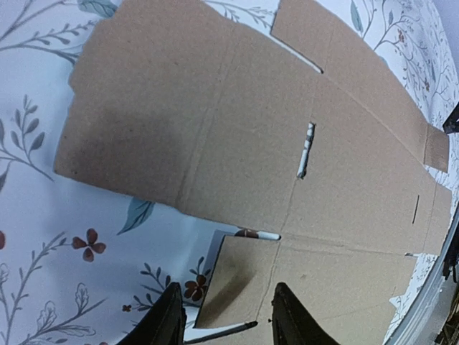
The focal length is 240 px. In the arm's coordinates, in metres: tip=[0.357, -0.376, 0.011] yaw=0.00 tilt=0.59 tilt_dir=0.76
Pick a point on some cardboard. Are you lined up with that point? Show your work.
Cardboard: at (193, 111)
Where the gripper would land: (217, 283)
Offset right in the picture: about -0.010 m
Offset up in the picture: about 0.076 m
Picture right, in the arm's axes = (cos(yaw), sin(yaw)) = (cos(0.00), sin(0.00)) = (1.000, 0.000)
Picture up, in the arm's axes = (-sin(yaw), cos(yaw)) = (0.000, 1.000)
Move = offset right * picture right + offset up * picture up = -0.010 * (1.000, 0.000) + 0.076 * (0.000, 1.000) = (-0.010, 0.076) m
New position = tip + move = (0.357, -0.376) + (-0.010, 0.076) = (0.347, -0.300) m
Distance to move = sqrt((-0.010)^2 + 0.076^2) = 0.077 m
Lined up (within 0.02 m)? 0.077 >= 0.02, so no
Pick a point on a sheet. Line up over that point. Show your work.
Sheet: at (99, 251)
Where the gripper would land: (217, 283)
Offset right in the picture: about -0.049 m
Offset up in the picture: about 0.022 m
Picture right, in the arm's axes = (cos(yaw), sin(yaw)) = (cos(0.00), sin(0.00)) = (1.000, 0.000)
Picture up, in the arm's axes = (-sin(yaw), cos(yaw)) = (0.000, 1.000)
Move = offset right * picture right + offset up * picture up = -0.049 * (1.000, 0.000) + 0.022 * (0.000, 1.000) = (-0.049, 0.022) m
New position = tip + move = (0.357, -0.376) + (-0.049, 0.022) = (0.308, -0.354) m
Distance to move = sqrt((-0.049)^2 + 0.022^2) = 0.054 m
Lined up already (within 0.02 m)? 0.054 >= 0.02, so no
